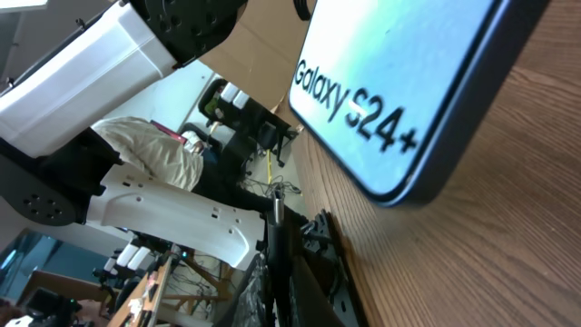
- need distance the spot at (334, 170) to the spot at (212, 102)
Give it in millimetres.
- 2731 millimetres
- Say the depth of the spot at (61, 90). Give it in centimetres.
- 24.3 centimetres
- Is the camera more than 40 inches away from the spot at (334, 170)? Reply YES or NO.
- NO
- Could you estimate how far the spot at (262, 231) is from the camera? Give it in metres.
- 0.370 metres
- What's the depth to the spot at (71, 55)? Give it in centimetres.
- 23.0 centimetres
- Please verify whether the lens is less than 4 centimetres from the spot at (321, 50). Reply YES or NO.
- NO
